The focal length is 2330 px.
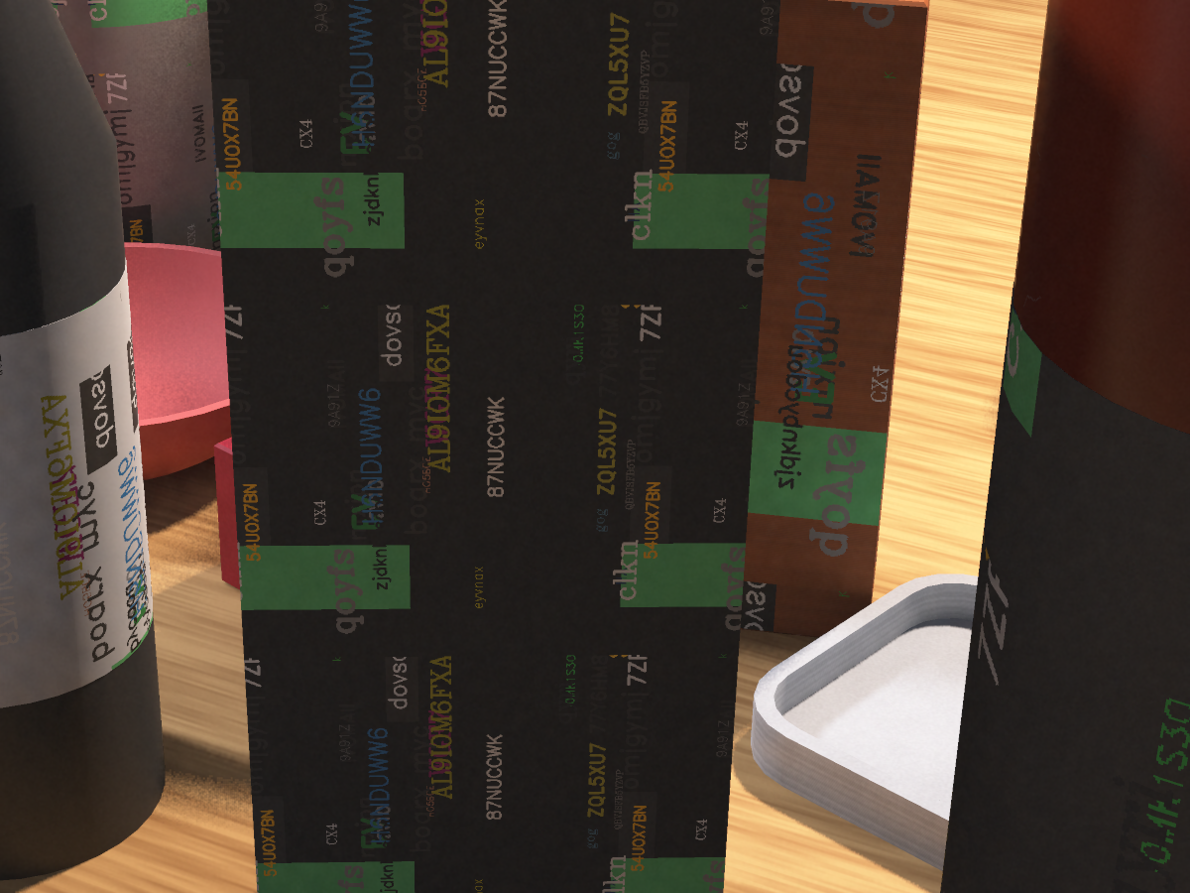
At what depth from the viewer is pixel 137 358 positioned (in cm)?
63.5

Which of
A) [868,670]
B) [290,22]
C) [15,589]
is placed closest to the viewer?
[290,22]

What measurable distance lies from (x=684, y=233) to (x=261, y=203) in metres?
0.056

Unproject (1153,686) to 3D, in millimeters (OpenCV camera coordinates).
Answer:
(74, 32, 308)

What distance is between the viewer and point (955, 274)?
0.714 meters

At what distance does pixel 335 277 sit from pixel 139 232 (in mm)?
352

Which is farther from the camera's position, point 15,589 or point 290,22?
point 15,589

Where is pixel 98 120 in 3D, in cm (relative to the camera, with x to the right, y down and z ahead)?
(-8.7, -5.7, 40.8)

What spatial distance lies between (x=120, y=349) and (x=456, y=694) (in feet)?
0.376

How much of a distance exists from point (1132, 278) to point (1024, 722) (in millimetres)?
72

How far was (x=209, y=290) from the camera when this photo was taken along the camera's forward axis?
63.7cm

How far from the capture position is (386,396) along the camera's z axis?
32.2cm

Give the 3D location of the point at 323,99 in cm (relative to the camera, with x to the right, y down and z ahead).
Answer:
(-3.5, -4.5, 30.1)

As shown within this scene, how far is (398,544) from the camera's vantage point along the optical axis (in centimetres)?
33.3

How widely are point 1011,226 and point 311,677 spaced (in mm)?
453

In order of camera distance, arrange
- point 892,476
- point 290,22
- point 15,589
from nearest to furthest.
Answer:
point 290,22 < point 15,589 < point 892,476

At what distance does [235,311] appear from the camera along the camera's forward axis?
0.315 metres

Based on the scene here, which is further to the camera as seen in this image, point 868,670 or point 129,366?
point 868,670

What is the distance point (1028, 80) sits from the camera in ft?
2.859

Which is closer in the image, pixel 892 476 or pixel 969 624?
pixel 969 624

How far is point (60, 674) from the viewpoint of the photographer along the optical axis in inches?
17.07

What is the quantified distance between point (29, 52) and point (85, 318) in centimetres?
4.8

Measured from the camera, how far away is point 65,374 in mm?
409
